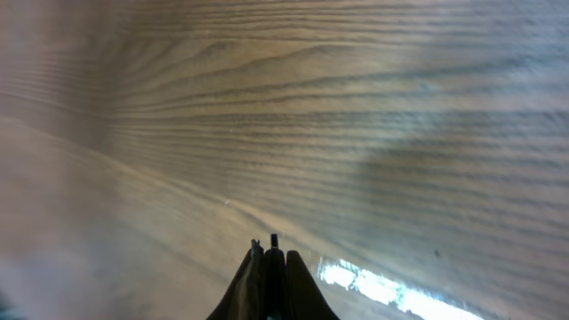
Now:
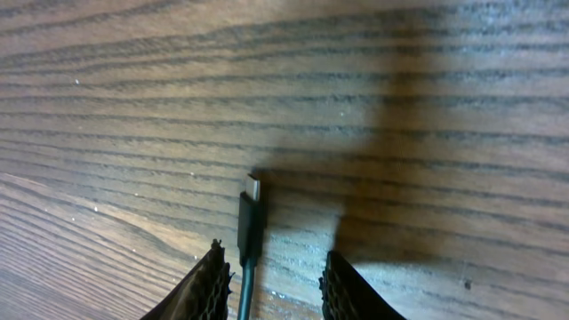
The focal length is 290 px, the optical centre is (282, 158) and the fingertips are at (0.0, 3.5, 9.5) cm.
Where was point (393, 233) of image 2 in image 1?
[397, 222]
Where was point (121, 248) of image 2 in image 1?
[237, 228]
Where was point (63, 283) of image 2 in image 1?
[196, 250]
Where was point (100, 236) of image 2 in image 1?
[225, 219]
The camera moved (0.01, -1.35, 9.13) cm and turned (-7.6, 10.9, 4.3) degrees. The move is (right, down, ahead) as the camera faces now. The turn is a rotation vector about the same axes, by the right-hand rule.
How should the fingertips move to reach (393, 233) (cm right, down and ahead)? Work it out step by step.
In image 1: (397, 222)
Lens distortion: small
Without the rotation = (397, 222) rotated by (7.6, -10.9, -4.3) degrees = (338, 174)
Parallax in y = 174 - 233 = -59 px
Pixels from centre = 174 - 158 = 16 px
Depth = (focal length × move down - pixels from centre × move ahead) / parallax = (290 × (-1.35) - 16 × 9.13) / (-59) = (-391.5 - 146.08) / (-59) = -537.58 / (-59) = 9.1 cm
Right of the camera = (x - centre x) × depth / focal length = (393 - 282) × 9.1 / 290 = 3.5 cm
Down from the camera = (y - centre y) × depth / focal length = (233 - 158) × 9.1 / 290 = 2.4 cm
From the fingertips = (right, down, depth) - fingertips = (3.5, 2.4, 9.1) - (0.0, 3.5, 9.5) = (3.5, -1.1, -0.4) cm
Between the fingers? maybe
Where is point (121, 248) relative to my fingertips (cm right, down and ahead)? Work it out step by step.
In image 1: (237, 228)
Lens distortion: small
Without the rotation = (237, 228) rotated by (7.6, -10.9, -4.3) degrees = (184, 196)
Parallax in x = 184 - 121 = 63 px
Pixels from centre = 184 - 282 = -98 px
Depth = (focal length × move right - pixels from centre × move ahead) / parallax = (290 × 0.01 - (-98) × 9.13) / 63 = (2.9 - (-894.74)) / 63 = 897.64 / 63 = 14.2 cm
Right of the camera = (x - centre x) × depth / focal length = (121 - 282) × 14.2 / 290 = -7.9 cm
Down from the camera = (y - centre y) × depth / focal length = (248 - 158) × 14.2 / 290 = 4.4 cm
From the fingertips = (right, down, depth) - fingertips = (-7.9, 4.4, 14.2) - (0.0, 3.5, 9.5) = (-7.9, 0.9, 4.7) cm
Between the fingers? no
